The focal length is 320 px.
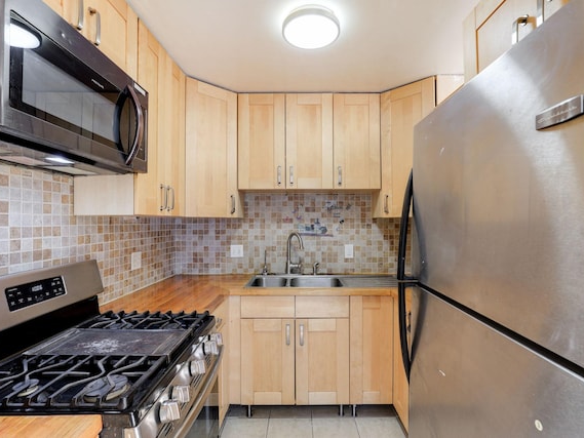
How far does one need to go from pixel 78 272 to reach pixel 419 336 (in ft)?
4.67

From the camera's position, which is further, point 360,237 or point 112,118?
point 360,237

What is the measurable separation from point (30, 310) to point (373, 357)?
1801mm

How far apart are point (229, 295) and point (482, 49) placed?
180 cm

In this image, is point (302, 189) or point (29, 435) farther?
point (302, 189)

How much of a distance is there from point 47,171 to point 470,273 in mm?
1549

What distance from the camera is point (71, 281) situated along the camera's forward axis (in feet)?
4.41

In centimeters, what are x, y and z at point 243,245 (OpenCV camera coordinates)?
(-39, 22, 260)

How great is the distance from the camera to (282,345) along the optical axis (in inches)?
81.3

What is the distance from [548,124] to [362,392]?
199cm

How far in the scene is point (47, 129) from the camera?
0.81 m

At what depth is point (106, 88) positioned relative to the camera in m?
1.10

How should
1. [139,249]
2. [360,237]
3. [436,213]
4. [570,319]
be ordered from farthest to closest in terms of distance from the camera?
[360,237], [139,249], [436,213], [570,319]

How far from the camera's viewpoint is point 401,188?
7.18ft

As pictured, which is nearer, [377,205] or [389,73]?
[389,73]

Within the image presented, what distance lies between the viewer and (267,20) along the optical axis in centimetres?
149

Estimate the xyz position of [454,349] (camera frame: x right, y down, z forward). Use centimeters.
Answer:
(46, 37, 89)

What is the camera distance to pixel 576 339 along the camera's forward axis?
0.49 m

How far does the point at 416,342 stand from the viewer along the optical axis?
119 cm

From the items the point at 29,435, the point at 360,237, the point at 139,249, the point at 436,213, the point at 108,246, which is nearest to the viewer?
the point at 29,435

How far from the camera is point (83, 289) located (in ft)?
4.60

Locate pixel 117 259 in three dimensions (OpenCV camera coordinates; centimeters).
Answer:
(-96, 22, 178)

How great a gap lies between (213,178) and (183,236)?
68 centimetres
